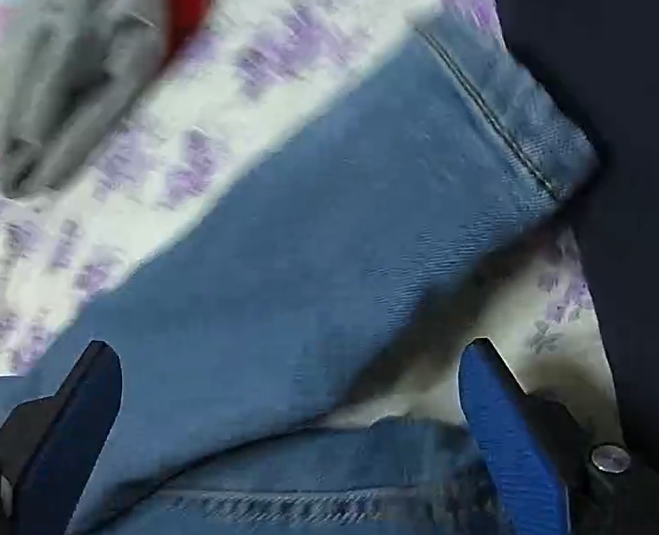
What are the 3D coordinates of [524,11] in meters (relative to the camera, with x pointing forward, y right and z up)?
(0.163, 0.068, 0.084)

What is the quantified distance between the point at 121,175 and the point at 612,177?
0.308 m

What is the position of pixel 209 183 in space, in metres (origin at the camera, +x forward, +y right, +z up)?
(0.266, -0.060, 0.041)

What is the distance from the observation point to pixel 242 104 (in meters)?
0.277

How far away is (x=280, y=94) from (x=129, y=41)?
6.61 inches

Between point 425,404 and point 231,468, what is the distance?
0.225 feet

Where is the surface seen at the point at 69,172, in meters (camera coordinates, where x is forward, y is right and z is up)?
(0.428, -0.222, 0.078)

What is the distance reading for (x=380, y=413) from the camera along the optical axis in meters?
0.160

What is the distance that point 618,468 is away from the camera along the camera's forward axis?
0.235ft

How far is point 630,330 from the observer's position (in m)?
0.118

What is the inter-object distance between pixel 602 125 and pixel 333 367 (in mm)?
102

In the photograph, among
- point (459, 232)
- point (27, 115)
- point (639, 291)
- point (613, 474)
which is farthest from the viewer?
point (27, 115)

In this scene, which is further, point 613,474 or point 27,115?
point 27,115

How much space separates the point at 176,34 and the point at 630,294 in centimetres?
35.4

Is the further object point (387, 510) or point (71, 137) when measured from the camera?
point (71, 137)

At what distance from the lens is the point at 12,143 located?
1.298 ft

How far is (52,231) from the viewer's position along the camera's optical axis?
15.70 inches

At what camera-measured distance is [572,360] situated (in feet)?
0.424

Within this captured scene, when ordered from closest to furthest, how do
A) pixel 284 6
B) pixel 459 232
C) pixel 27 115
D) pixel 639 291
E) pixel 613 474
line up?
pixel 613 474
pixel 639 291
pixel 459 232
pixel 284 6
pixel 27 115

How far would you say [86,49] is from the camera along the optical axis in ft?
1.147

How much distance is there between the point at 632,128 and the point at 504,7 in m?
0.077

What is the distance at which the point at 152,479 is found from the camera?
0.180 m

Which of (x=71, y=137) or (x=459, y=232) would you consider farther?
(x=71, y=137)
